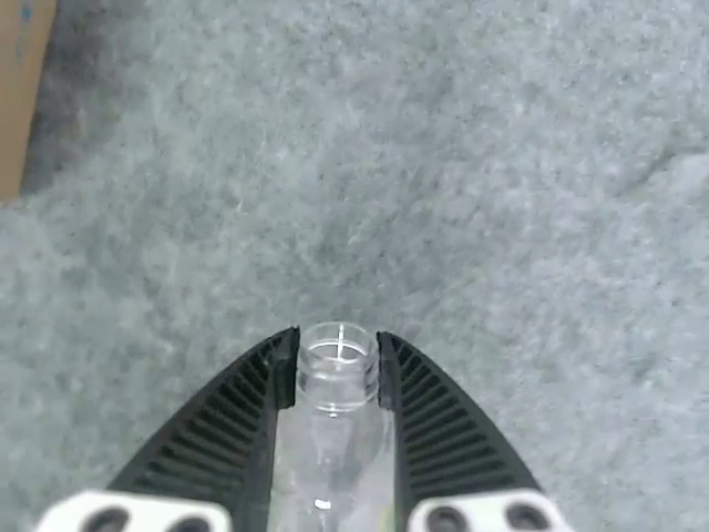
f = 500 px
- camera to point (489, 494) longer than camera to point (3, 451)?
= no
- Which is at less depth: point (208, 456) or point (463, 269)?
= point (208, 456)
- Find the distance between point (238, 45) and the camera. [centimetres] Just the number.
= 17.6
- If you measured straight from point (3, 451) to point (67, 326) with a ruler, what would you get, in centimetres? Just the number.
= 4.2
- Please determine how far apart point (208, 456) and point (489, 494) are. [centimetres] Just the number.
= 4.8
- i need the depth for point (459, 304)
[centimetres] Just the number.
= 21.0
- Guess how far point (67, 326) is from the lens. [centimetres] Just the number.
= 15.7
